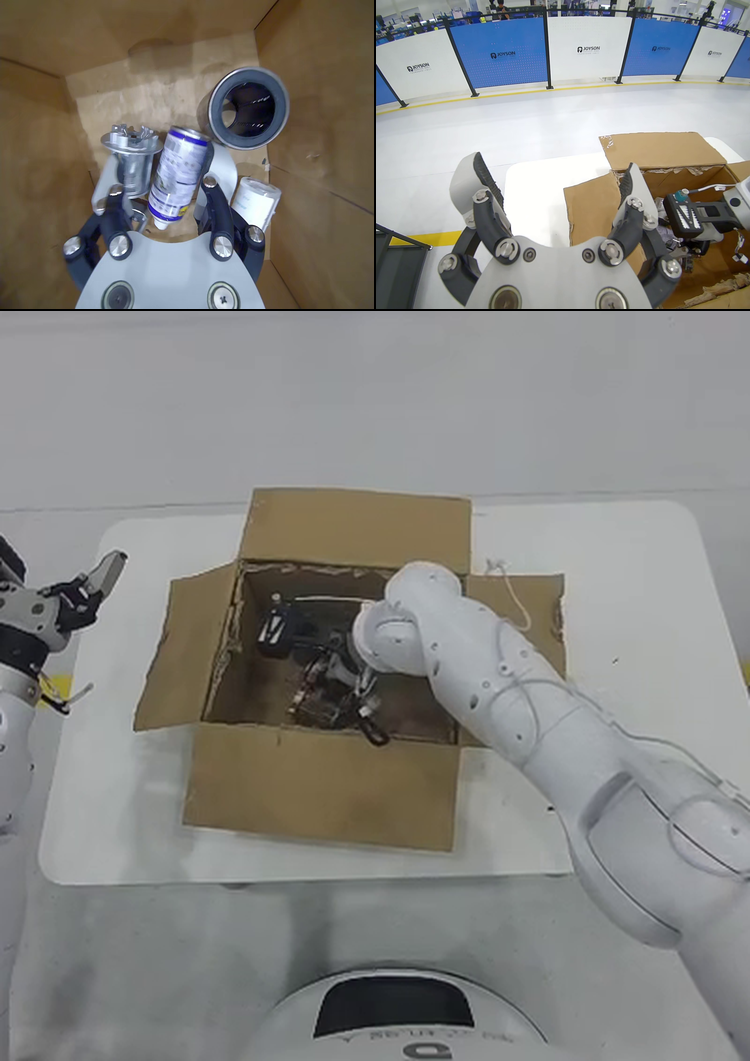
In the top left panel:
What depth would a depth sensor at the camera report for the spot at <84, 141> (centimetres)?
16.9
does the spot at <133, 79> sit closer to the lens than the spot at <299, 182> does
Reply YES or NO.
NO
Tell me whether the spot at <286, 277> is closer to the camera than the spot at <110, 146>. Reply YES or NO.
NO
